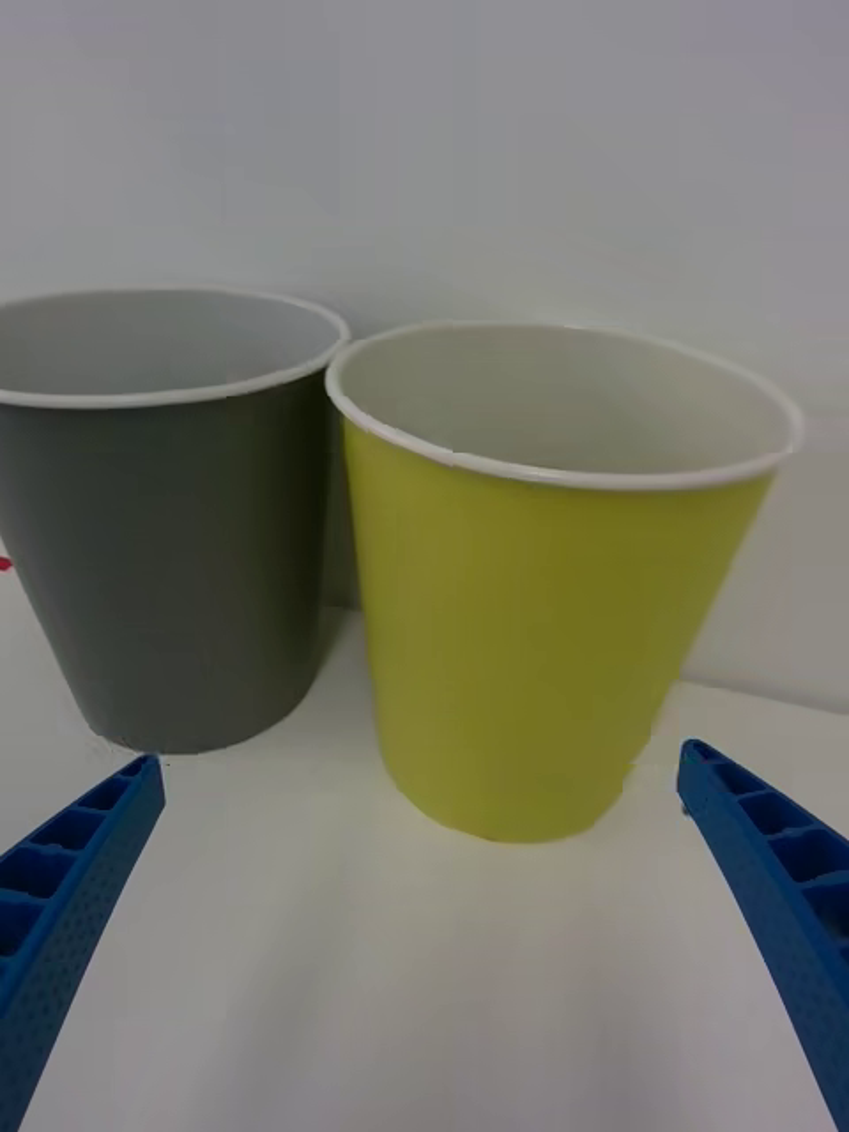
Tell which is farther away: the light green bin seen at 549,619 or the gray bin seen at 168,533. gray bin
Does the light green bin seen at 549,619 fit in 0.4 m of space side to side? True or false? true
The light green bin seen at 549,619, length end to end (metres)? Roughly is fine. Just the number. 0.27
